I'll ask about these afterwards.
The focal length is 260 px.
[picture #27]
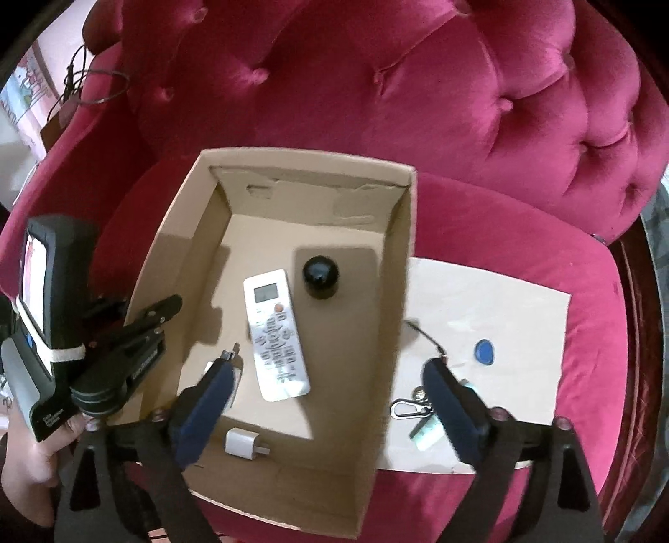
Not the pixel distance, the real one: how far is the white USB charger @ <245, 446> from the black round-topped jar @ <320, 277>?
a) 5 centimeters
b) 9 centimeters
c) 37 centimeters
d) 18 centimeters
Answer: d)
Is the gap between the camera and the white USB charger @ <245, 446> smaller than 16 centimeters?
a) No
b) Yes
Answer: a)
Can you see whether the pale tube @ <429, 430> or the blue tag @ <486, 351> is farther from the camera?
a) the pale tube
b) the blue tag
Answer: b)
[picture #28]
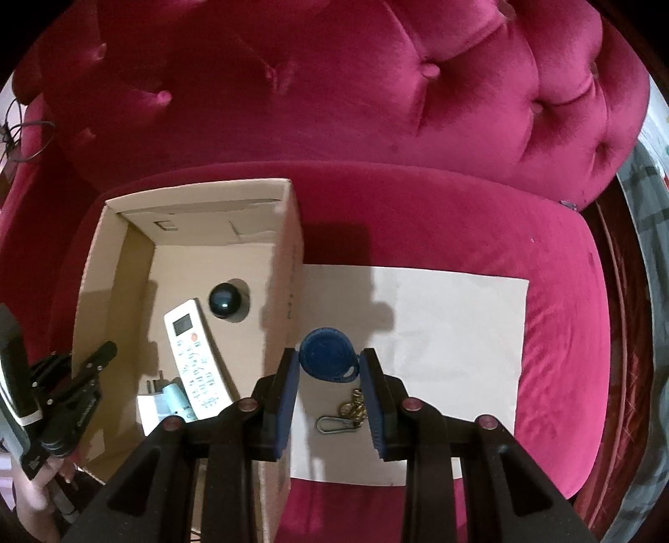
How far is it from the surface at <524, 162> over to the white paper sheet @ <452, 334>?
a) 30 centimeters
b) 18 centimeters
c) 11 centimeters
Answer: a)
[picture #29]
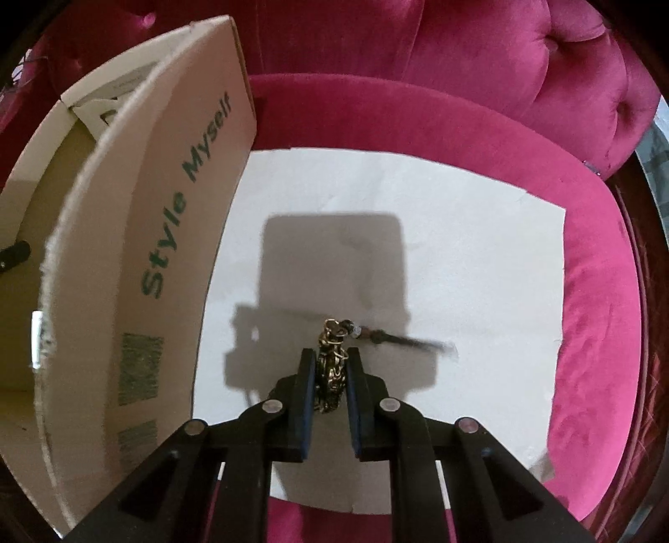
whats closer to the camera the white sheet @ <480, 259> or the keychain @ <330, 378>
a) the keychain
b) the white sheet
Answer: a)
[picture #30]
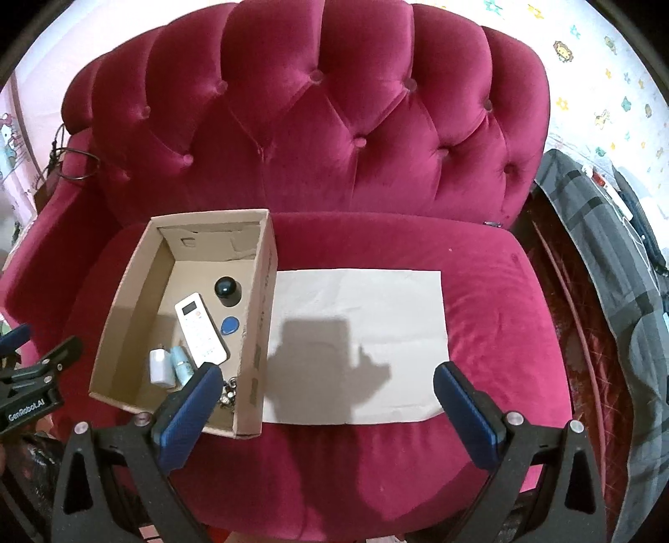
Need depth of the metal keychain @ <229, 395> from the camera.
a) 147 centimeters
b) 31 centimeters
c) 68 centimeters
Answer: b)
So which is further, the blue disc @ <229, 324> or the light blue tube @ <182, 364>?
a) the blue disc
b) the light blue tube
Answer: a)
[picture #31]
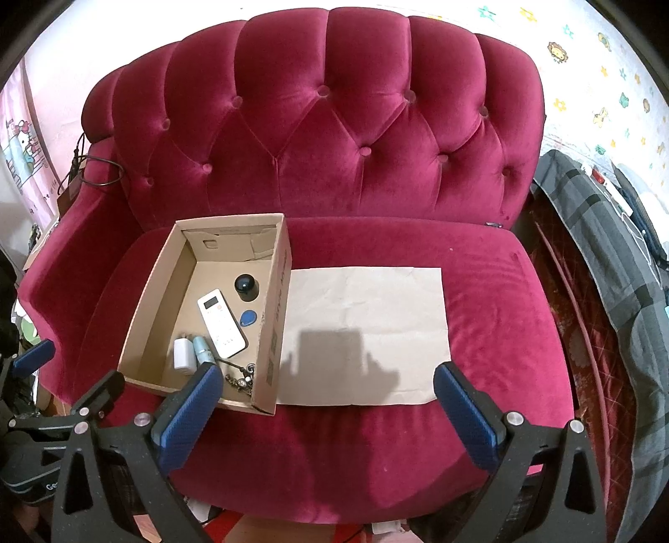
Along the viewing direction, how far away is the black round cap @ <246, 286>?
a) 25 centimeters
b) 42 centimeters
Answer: b)
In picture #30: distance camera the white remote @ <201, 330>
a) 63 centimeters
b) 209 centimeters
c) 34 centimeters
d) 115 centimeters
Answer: c)
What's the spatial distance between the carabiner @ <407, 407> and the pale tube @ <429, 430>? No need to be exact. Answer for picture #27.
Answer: 4 centimeters.
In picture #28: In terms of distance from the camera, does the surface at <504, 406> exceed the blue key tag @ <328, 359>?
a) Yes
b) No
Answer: a)
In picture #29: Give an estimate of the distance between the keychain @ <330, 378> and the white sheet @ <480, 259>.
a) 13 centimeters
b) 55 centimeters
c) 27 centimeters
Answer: a)
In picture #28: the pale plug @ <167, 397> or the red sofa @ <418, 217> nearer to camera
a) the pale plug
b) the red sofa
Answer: a)
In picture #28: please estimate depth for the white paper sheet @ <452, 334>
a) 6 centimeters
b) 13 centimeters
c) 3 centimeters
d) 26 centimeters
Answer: d)
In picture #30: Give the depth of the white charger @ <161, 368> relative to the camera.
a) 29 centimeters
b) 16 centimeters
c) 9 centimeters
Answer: a)
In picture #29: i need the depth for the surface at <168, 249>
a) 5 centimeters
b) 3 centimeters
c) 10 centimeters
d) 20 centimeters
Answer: c)
